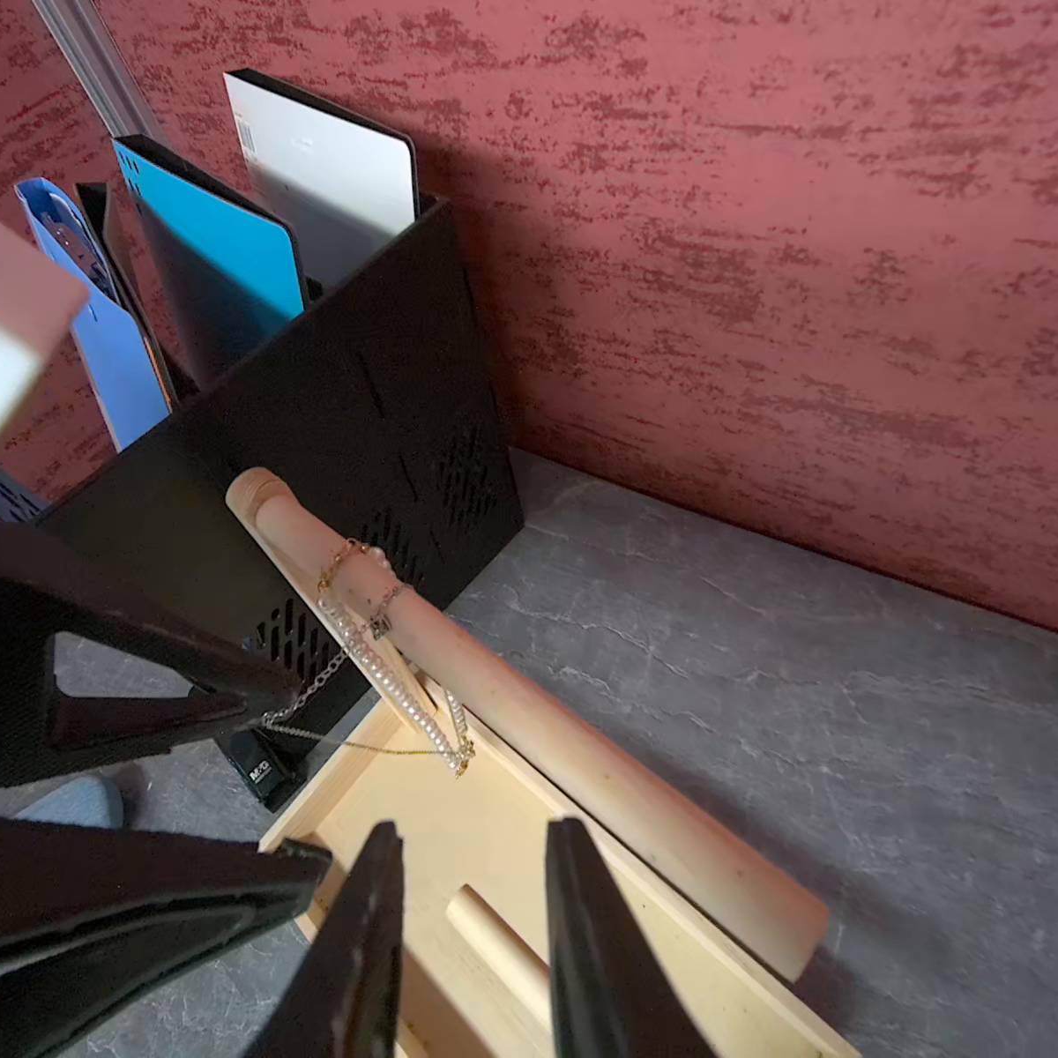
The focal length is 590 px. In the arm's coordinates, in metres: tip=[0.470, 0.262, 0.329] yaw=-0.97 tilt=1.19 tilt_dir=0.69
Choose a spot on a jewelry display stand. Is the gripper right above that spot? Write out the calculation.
Jewelry display stand: pixel (721, 909)
Where the gripper would land: (598, 1011)
Error right in the picture ~ 0.045 m
Error up in the picture ~ 0.003 m
Picture right, in the arm's axes = (cos(yaw), sin(yaw)) = (cos(-0.97), sin(-0.97)) = (0.565, -0.825)
Picture up, in the arm's axes = (-sin(yaw), cos(yaw)) = (0.825, 0.565)
Move = error right * picture right + error up * picture up = 0.045 * (0.565, -0.825) + 0.003 * (0.825, 0.565) = (0.028, -0.035) m
New position = tip + move = (0.470, 0.262) + (0.028, -0.035) = (0.498, 0.227) m
Distance to move = sqrt(0.028**2 + (-0.035)**2) = 0.045 m
Lined up (within 0.02 m)? 0.045 >= 0.02, so no
